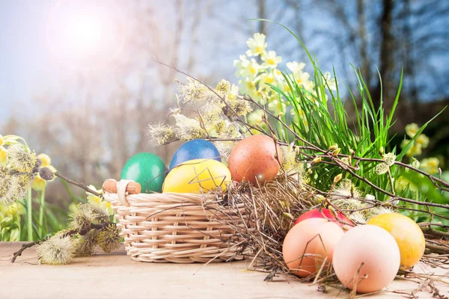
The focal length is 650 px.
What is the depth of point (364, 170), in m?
0.681
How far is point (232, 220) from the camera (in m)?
0.540
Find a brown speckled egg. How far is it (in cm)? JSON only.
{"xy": [255, 160], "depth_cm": 55.6}
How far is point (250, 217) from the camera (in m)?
0.546
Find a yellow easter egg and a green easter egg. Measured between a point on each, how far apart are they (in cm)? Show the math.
Yellow easter egg: pixel (197, 176), depth ≈ 55.1 cm
Green easter egg: pixel (146, 171), depth ≈ 60.1 cm
Difference across the image ≈ 4.9 cm
Depth difference = 60.1 - 55.1 = 5.0 cm
Distance = √(difference across the image² + depth difference²) = √(4.9² + 5.0²) = 7.0 cm
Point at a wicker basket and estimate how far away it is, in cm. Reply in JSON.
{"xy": [177, 226], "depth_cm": 54.6}
